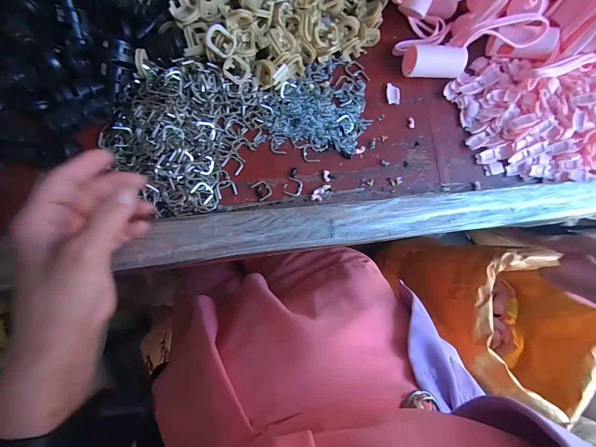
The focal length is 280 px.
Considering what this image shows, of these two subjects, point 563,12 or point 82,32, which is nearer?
point 82,32

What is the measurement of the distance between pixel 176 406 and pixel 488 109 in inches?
18.67

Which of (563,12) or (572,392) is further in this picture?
(572,392)

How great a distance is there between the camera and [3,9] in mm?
230

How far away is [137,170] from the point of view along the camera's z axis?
261 mm

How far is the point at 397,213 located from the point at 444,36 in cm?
23.4

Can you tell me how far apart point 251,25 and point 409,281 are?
2.139 ft

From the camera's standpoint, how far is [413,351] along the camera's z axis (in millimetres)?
262

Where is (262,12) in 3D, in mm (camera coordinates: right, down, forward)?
(-34, -202, 265)

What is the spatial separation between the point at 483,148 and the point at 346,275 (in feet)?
0.721

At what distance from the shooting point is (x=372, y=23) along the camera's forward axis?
30.7 cm

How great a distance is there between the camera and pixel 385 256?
88.5cm

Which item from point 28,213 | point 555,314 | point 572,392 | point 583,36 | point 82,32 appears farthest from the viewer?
point 555,314

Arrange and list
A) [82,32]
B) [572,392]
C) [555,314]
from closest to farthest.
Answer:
[82,32], [572,392], [555,314]

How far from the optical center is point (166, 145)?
25.9 cm

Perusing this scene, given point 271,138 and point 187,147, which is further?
point 271,138

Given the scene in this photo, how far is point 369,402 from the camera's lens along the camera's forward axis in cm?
21.6

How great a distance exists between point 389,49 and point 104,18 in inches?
11.94

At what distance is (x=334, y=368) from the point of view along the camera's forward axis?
240 mm

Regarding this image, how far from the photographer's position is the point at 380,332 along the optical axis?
274 mm

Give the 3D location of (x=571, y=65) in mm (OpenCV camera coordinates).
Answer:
(295, -171, 300)

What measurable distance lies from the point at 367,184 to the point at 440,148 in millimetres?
103

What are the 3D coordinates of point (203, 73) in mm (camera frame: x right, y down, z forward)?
(-91, -144, 267)
